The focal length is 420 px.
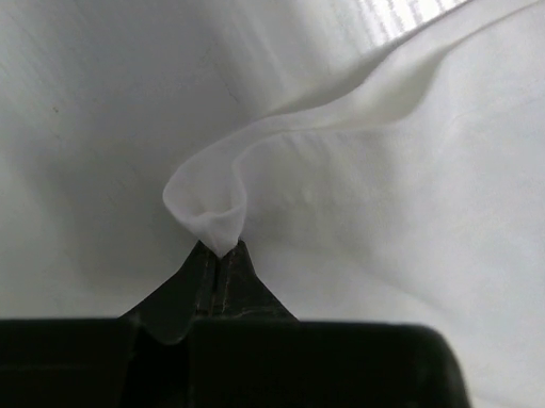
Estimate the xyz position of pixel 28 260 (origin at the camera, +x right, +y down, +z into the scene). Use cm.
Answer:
(-9.0, 2.1, 14.7)

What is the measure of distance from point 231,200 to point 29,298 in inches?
3.77

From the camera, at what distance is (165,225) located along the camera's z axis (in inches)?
5.53

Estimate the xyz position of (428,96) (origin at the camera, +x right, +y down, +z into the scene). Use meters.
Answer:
(0.043, -0.030, 0.118)

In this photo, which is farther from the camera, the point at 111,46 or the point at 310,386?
the point at 111,46

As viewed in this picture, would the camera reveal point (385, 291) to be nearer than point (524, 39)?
No

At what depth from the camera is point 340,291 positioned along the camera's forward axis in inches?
6.20

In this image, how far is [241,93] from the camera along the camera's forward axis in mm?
116

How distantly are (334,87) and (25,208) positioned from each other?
0.11m

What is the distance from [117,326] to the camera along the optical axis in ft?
0.12

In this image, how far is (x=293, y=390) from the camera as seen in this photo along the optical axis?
0.100 feet

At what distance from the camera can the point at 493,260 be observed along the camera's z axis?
0.15 metres

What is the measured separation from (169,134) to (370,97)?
0.06 metres

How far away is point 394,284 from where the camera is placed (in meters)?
0.15

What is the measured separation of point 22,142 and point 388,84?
110 mm

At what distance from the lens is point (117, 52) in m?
0.11

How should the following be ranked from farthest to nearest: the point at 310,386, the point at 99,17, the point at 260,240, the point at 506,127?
1. the point at 260,240
2. the point at 506,127
3. the point at 99,17
4. the point at 310,386

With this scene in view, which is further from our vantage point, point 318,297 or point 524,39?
point 318,297

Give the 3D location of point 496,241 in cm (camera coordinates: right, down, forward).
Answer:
(7.6, 1.2, 14.6)

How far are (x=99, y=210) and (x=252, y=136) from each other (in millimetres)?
58

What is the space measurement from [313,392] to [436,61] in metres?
0.11

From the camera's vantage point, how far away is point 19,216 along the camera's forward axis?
0.448ft

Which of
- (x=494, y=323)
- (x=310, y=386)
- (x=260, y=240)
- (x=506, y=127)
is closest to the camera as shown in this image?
(x=310, y=386)
